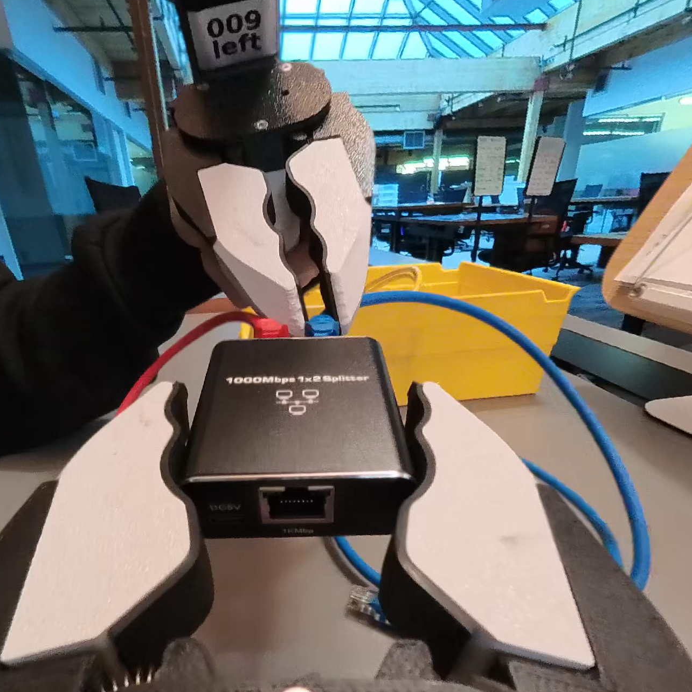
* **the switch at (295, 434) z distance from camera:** 10 centimeters
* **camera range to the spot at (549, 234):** 373 centimeters
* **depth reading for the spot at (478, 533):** 8 centimeters
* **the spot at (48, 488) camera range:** 8 centimeters
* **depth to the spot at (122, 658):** 5 centimeters
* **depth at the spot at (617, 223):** 553 centimeters
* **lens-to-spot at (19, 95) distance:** 458 centimeters
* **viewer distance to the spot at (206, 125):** 20 centimeters
